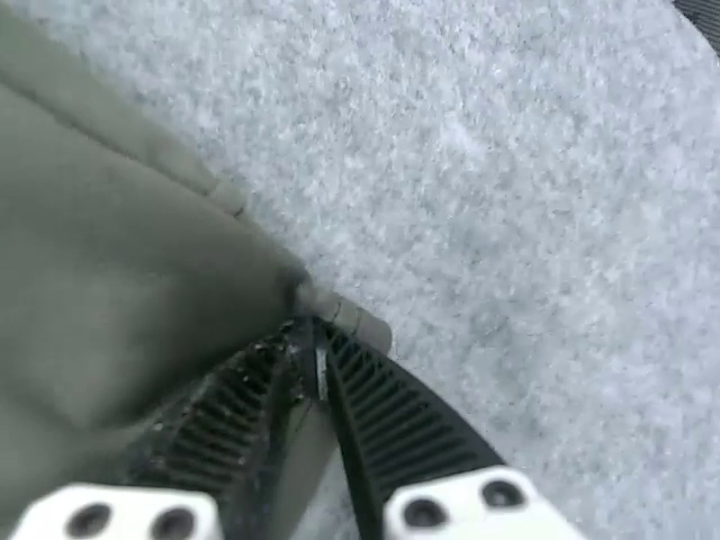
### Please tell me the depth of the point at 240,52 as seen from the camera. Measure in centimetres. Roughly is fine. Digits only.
12

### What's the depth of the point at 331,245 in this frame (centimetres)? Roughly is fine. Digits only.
13

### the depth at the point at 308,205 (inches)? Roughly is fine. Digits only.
5

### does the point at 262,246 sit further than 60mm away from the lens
yep

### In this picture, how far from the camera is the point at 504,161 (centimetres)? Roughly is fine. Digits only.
15

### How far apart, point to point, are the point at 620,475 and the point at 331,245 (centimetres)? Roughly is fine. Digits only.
11

